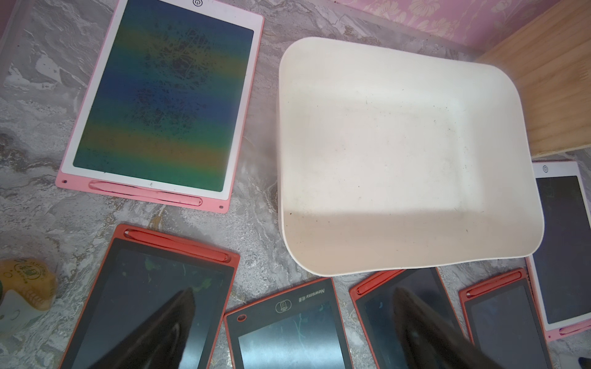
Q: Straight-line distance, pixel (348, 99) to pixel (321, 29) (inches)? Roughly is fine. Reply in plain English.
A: 5 in
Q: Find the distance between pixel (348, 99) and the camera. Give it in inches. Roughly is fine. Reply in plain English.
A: I'd estimate 13 in.
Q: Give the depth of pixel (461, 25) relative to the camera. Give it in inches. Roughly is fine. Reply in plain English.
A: 16 in.
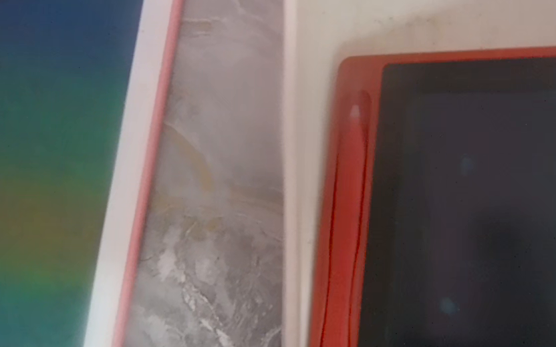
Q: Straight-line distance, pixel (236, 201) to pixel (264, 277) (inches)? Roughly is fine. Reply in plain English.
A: 1 in
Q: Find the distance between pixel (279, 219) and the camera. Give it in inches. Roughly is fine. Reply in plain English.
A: I'd estimate 6 in.
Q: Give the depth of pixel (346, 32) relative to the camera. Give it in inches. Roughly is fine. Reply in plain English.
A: 6 in.
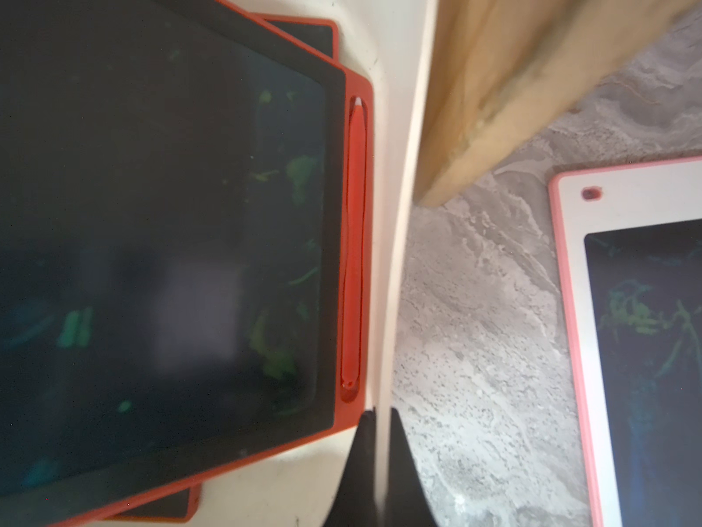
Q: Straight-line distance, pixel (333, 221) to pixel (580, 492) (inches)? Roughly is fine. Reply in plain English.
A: 7 in
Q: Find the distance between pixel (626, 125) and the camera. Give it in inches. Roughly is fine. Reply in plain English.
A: I'd estimate 5 in.
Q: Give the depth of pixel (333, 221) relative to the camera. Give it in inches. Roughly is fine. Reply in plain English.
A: 5 in.
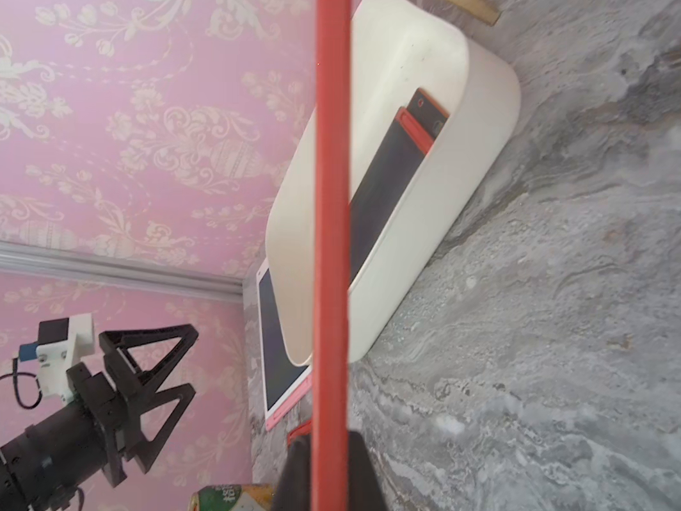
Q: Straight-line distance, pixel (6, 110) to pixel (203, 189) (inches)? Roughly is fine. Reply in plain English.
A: 12 in
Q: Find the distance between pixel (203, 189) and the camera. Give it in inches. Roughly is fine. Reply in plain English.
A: I'd estimate 29 in.
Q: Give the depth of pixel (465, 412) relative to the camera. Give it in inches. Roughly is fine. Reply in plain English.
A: 13 in.
